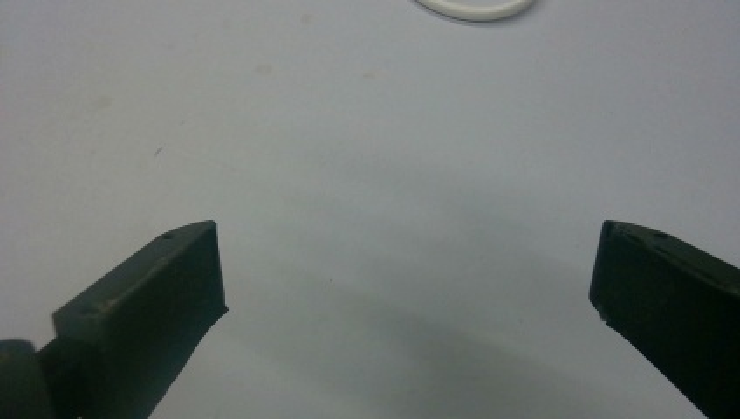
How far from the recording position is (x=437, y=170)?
0.177 m

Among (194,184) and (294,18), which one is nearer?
(194,184)

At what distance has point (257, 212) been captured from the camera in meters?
0.174

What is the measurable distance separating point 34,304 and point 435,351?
0.172 meters

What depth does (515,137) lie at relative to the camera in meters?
0.181

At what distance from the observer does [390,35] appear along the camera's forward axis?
0.700ft

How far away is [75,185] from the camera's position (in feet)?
0.611

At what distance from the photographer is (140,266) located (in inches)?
2.67

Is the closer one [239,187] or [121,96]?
[239,187]

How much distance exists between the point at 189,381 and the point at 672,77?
0.263 m

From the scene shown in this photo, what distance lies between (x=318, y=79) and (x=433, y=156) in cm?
7.7

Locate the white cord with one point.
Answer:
(475, 9)

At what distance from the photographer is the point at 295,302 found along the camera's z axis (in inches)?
6.15

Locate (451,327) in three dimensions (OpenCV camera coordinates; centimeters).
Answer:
(3.2, 4.6, 14.8)

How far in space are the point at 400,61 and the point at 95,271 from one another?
17.9cm

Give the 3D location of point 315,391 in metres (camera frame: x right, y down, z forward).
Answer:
(-0.020, 0.069, 0.142)

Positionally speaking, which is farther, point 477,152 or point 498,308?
point 477,152

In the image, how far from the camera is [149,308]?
2.57 inches
